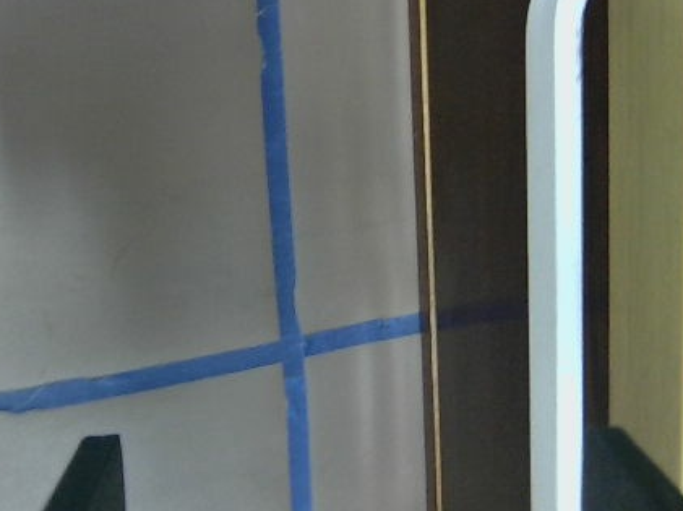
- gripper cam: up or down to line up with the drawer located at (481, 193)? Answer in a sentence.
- Move up in the image.
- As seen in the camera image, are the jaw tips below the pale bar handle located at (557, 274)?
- Yes.
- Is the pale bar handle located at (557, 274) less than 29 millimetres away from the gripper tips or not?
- No
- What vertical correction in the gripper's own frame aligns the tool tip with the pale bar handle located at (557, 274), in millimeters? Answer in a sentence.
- It's 31 millimetres up.
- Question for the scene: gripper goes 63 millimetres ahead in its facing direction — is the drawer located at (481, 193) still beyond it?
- Yes
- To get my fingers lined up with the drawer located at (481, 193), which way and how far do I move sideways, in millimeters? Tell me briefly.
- Just about 60 millimetres right.
